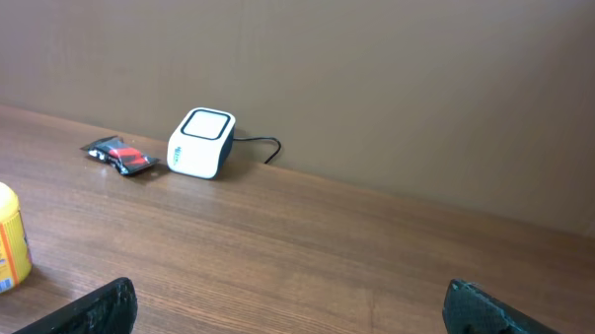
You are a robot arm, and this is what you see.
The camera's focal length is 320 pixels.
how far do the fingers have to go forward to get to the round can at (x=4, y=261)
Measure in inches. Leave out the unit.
5.8
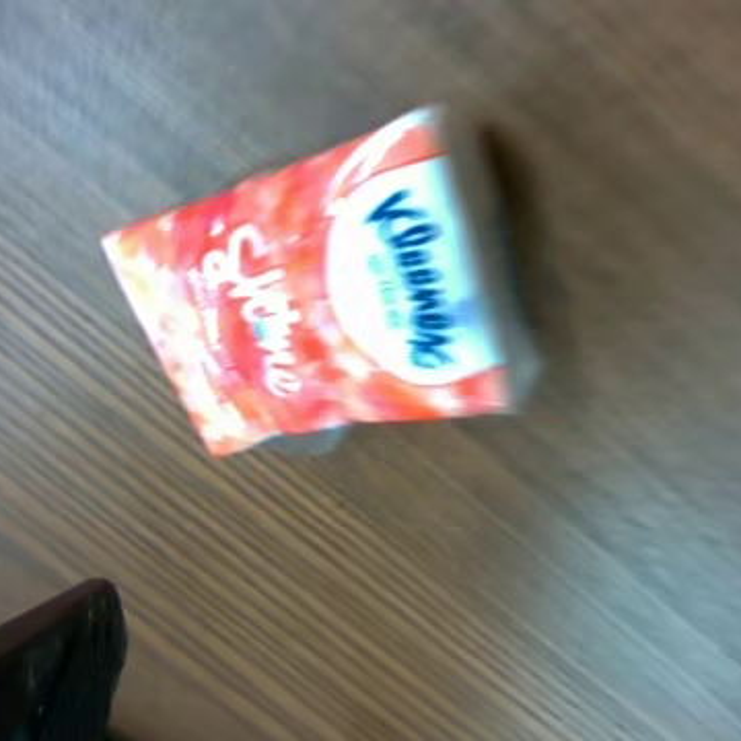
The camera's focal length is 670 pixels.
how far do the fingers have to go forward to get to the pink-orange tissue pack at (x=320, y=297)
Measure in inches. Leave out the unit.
1.5
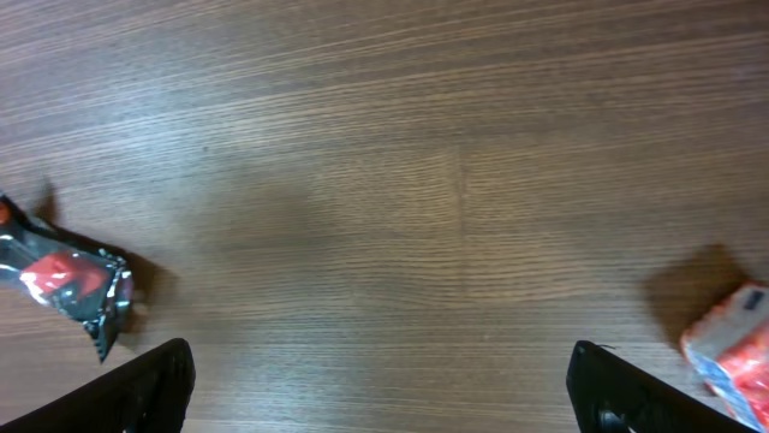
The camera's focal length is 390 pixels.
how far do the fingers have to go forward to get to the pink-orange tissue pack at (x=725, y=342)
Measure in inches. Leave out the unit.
3.3
